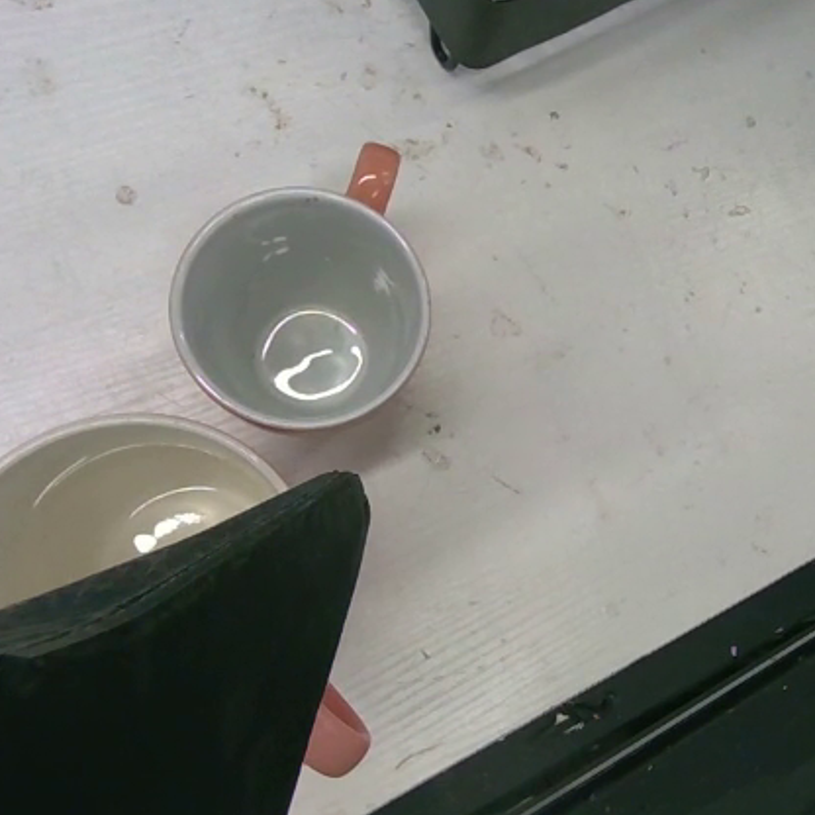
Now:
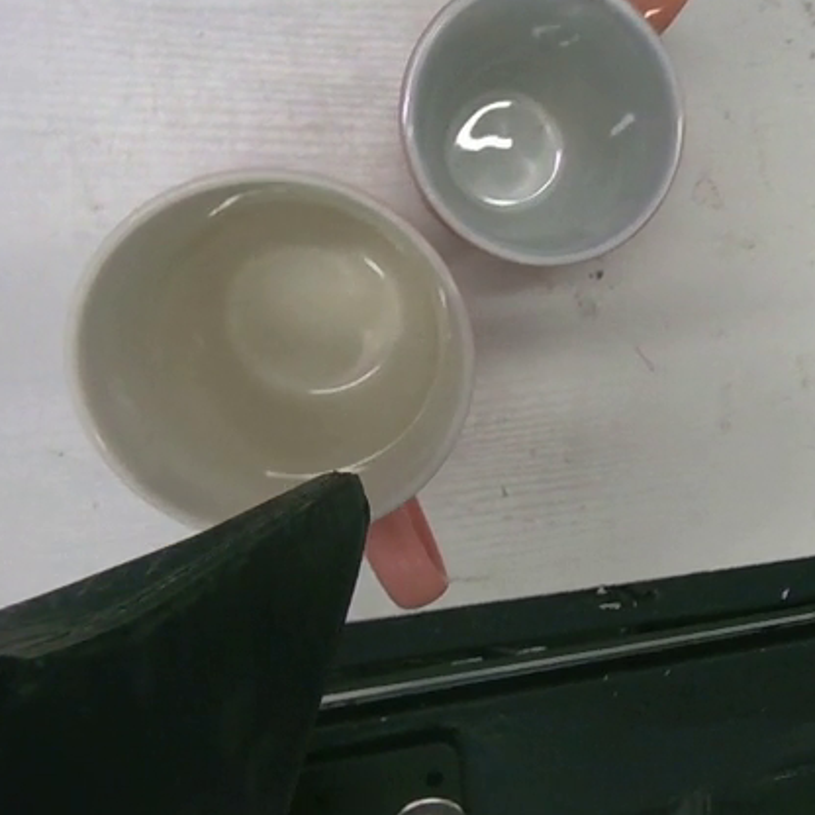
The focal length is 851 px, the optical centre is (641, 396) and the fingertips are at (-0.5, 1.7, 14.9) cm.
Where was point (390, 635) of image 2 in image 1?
out of view
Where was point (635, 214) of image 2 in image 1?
[410, 353]
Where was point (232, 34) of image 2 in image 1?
[39, 349]
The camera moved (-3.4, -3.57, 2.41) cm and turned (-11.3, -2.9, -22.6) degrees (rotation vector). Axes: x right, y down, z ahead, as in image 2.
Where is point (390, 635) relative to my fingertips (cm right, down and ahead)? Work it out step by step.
Same point in image 1: out of view, so can't triangulate
Depth ≈ 30.9 cm
Right of the camera = (x - centre x) * depth / focal length = (390 - 641) * 30.9 / 851 = -9.1 cm
Down from the camera = (y - centre y) * depth / focal length = (635 - 396) * 30.9 / 851 = 8.7 cm
Offset = (right, down, depth) - fingertips = (-9.1, 8.7, 30.9) - (-0.5, 1.7, 14.9) = (-8.6, 7.0, 16.0) cm
Would closing now pinch that exact spot? no
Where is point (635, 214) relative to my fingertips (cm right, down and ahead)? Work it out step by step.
Same point in image 1: (410, 353)
Lens distortion: small
Corrected for the turn = (410, 353) rotated by (11.3, 2.9, 22.6) degrees = (515, 106)
Parallax in x = 515 - 635 = -120 px
Pixels from centre = 515 - 641 = -126 px
Depth = (focal length * move right - pixels from centre * move ahead) / parallax = (851 * (-3.4) - (-126) * 2.41) / (-120) = (-2893.4 - (-303.66)) / (-120) = -2589.74 / (-120) = 21.6 cm
Right of the camera = (x - centre x) * depth / focal length = (635 - 641) * 21.6 / 851 = -0.2 cm
Down from the camera = (y - centre y) * depth / focal length = (214 - 396) * 21.6 / 851 = -4.6 cm
Offset = (right, down, depth) - fingertips = (-0.2, -4.6, 21.6) - (-0.5, 1.7, 14.9) = (0.3, -6.3, 6.7) cm
Would closing now pinch that exact spot? no
